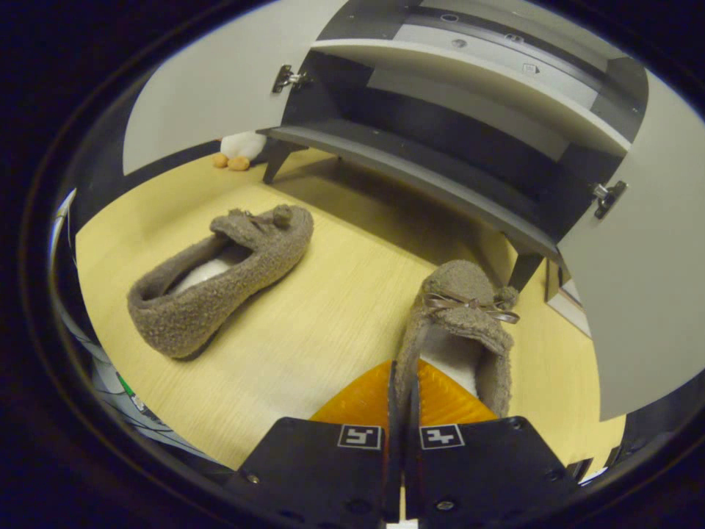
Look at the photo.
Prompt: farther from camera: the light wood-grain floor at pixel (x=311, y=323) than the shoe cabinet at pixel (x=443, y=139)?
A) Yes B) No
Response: B

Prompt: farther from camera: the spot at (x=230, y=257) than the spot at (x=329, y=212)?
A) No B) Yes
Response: A

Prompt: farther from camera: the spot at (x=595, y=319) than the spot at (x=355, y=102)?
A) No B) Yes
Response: A

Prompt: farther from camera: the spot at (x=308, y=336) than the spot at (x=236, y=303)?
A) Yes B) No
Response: A

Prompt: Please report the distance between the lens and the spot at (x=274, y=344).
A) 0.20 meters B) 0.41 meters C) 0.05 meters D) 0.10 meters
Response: A

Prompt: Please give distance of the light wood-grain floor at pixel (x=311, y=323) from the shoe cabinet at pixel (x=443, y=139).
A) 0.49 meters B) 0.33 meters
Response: A

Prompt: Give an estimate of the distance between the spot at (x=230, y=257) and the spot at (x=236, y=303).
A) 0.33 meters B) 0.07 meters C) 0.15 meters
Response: B

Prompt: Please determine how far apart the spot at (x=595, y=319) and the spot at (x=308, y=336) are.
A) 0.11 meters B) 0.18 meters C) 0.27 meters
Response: C

